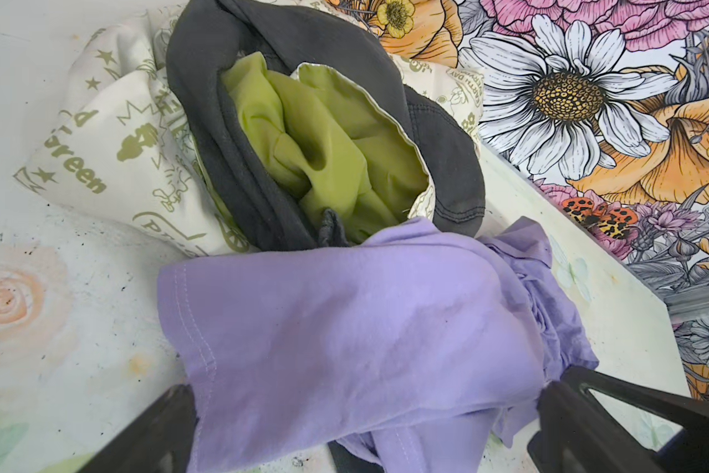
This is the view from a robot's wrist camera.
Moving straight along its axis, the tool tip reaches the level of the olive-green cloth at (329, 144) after 16.1 centimetres.
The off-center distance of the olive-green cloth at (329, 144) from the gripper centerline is 2.3 centimetres to the left.
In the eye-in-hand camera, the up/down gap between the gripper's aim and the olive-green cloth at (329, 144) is 0.9 centimetres up.
